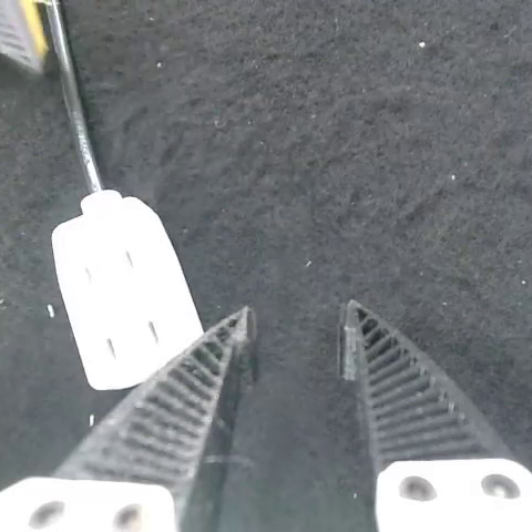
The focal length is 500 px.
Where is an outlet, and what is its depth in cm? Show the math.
Position in the image: (122, 293)
Edge pixels: (65, 305), (180, 267)
Apparent span = sqrt((180 - 65)^2 + (305 - 267)^2) = 121 px
Real span: about 3.2 cm
Depth = focal length * real span / apparent span = 500 * 3.2 / 121 = 13.2 cm
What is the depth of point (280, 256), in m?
0.155
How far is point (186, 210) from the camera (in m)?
0.160
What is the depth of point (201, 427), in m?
0.093
